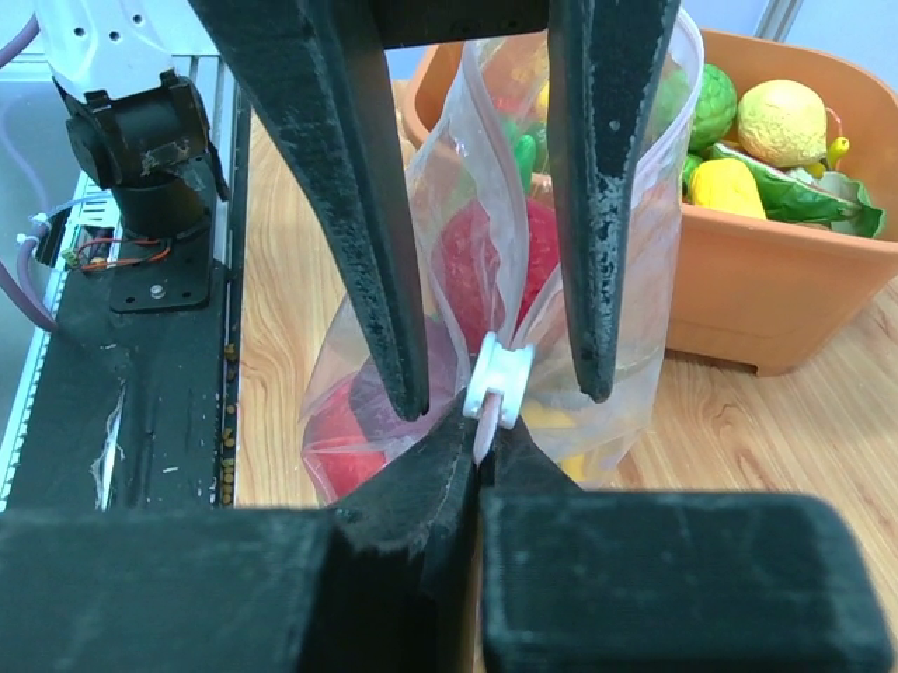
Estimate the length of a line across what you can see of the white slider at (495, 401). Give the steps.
Physical span ≈ 1.1 cm
Opposite edges: (466, 391), (519, 409)
Span in pixels = √((519 - 466)² + (409 - 391)²) = 56 px
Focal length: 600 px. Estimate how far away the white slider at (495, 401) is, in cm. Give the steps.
Depth = focal length × physical span / span in pixels = 600 × 1.1 / 56 = 11.8 cm
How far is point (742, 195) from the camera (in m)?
0.42
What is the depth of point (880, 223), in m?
0.41
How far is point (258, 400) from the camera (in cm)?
43.0
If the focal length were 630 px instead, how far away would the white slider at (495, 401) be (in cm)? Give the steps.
Depth = focal length × physical span / span in pixels = 630 × 1.1 / 56 = 12.4 cm
